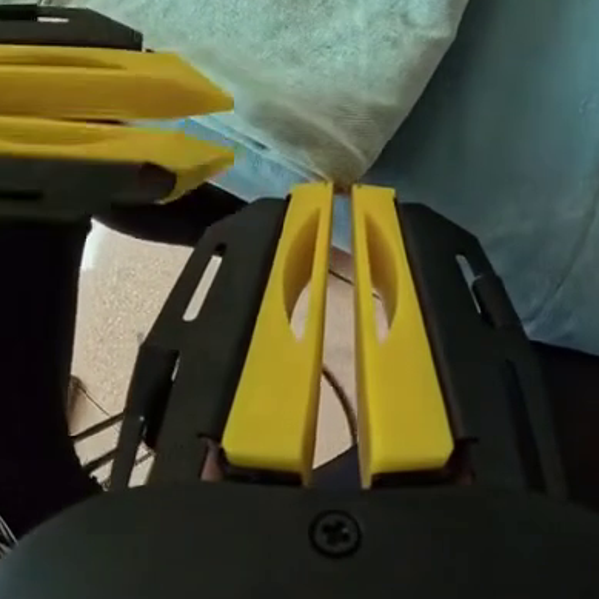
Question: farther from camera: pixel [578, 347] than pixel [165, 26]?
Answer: no

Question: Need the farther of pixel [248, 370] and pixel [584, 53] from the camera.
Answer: pixel [584, 53]

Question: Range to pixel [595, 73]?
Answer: ~7.5 in

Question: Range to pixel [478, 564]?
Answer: ~1.9 in

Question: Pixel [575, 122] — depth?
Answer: ~7.9 in

